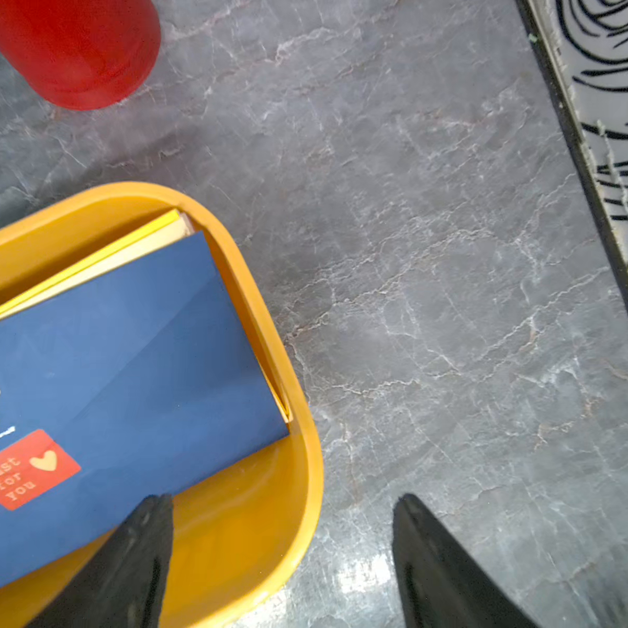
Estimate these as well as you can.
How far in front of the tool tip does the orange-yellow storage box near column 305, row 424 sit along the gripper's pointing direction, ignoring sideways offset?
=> 4.1 cm
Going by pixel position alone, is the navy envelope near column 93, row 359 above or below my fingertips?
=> above
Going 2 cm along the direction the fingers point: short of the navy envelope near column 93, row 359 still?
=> yep
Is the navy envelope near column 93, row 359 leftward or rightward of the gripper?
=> left
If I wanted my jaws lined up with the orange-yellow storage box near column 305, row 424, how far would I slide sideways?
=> 0.8 cm right
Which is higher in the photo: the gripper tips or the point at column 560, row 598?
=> the gripper tips
